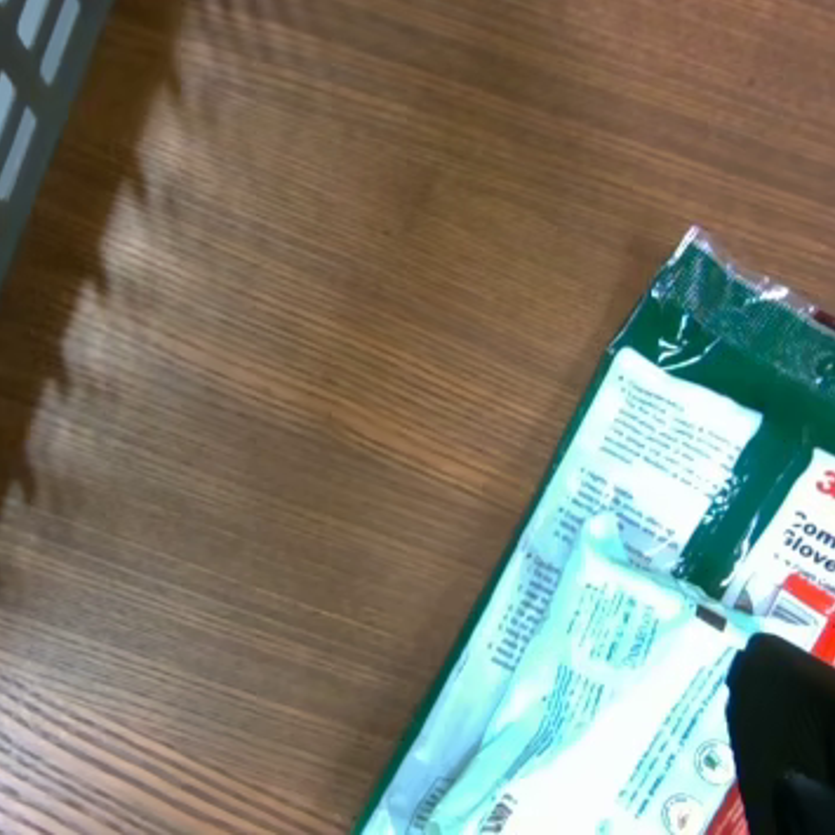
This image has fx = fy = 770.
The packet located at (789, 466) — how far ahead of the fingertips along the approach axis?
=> About 14.9 centimeters
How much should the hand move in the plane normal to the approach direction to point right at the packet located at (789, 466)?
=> Right by 15.2 centimeters, down by 5.5 centimeters
